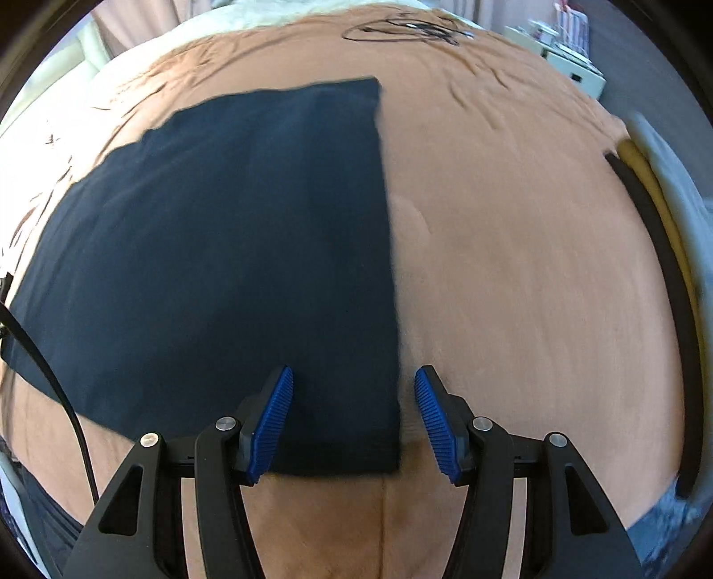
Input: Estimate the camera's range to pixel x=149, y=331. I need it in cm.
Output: 13.4 cm
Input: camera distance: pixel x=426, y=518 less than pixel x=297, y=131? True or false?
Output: true
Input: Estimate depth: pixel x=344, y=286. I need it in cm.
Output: 13.3 cm
